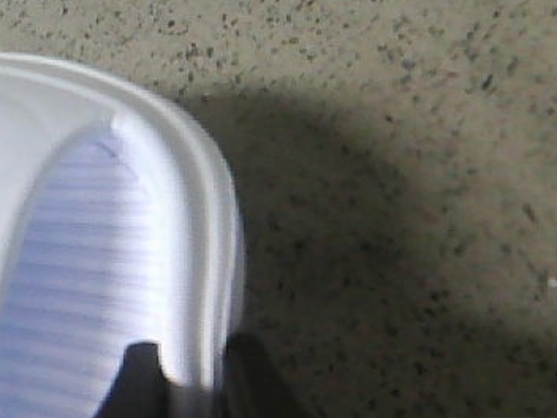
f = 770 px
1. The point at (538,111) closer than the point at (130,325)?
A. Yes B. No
B. No
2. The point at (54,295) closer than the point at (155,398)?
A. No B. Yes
A. No
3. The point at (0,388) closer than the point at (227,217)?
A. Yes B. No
B. No
